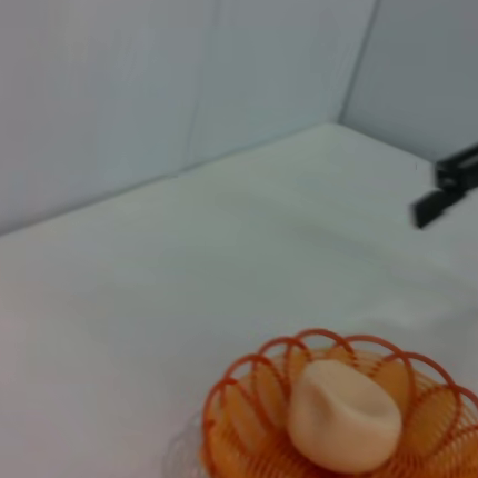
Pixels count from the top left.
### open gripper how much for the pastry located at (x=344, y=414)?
5.8cm

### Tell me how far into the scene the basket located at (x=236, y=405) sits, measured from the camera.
34.1cm

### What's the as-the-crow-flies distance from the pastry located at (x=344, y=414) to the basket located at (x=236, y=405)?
5.3cm

